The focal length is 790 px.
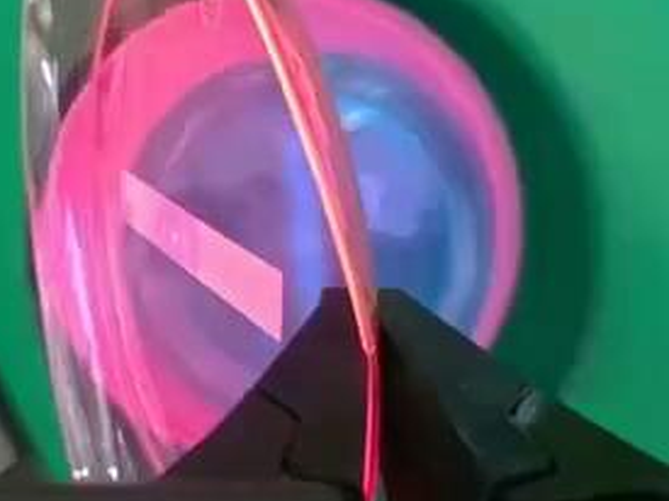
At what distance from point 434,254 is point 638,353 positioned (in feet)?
0.313

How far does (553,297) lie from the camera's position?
312mm

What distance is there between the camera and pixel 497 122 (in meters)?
0.306

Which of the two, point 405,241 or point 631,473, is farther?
point 405,241

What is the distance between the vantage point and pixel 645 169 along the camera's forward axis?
0.326 metres

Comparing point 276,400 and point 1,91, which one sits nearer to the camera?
point 276,400

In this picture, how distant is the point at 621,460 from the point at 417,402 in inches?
0.86

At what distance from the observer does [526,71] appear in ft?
0.990

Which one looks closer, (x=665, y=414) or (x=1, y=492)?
(x=1, y=492)

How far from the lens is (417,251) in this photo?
31.6cm

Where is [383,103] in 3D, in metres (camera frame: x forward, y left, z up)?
(0.316, -0.019, 0.059)

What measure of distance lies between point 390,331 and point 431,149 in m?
0.228

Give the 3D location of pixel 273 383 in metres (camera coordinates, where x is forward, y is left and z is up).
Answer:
(0.077, 0.006, -0.013)

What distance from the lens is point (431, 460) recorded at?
7.8cm

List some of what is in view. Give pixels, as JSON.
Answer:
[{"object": "upright pink plate", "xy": [173, 159]}]

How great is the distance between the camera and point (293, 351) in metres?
0.086

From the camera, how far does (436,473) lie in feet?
0.250
